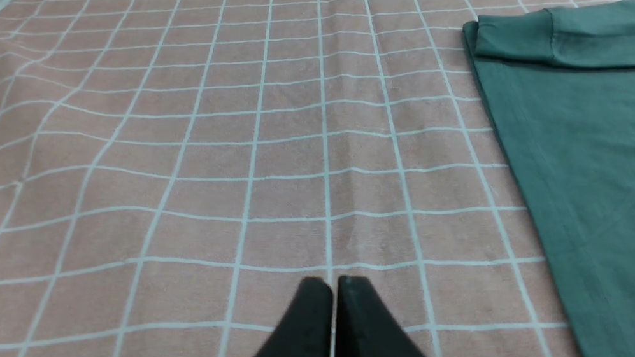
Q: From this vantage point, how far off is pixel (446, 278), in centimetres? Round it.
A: About 29 centimetres.
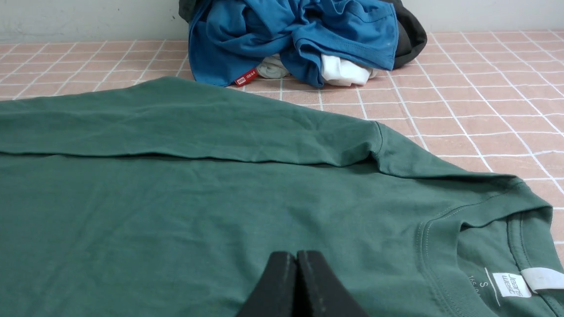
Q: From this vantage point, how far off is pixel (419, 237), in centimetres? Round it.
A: About 34 centimetres.
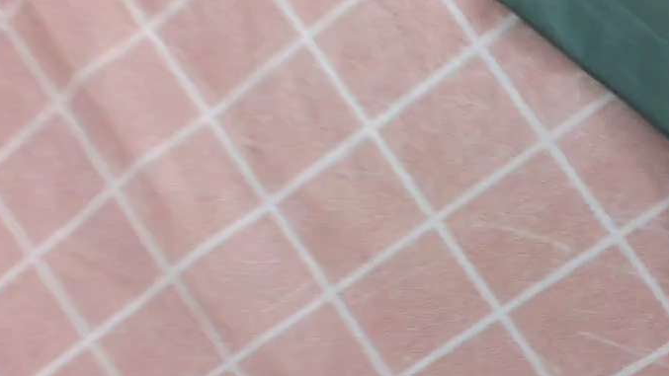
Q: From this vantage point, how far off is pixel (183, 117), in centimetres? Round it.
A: About 33 centimetres.
